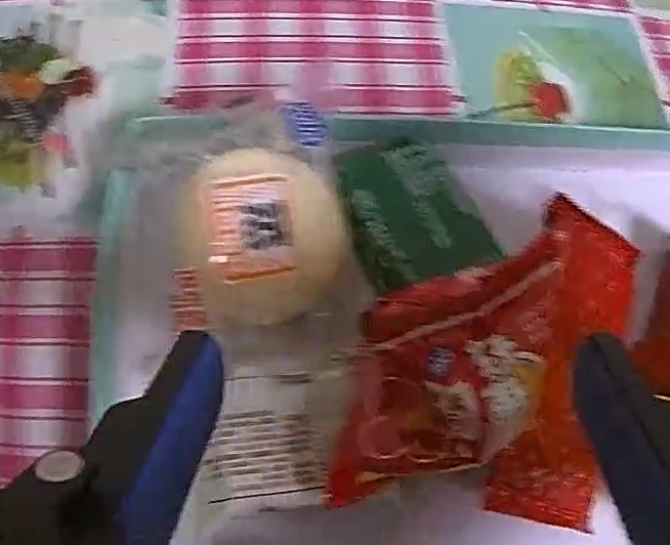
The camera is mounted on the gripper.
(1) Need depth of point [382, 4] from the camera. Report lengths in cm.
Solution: 28.5 cm
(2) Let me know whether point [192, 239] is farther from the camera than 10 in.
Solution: No
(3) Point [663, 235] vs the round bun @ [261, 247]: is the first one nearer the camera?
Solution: No
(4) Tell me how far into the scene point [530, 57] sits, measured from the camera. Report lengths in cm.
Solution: 28.7 cm
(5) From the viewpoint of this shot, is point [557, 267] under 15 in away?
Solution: Yes
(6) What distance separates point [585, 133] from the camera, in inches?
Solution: 9.5 in
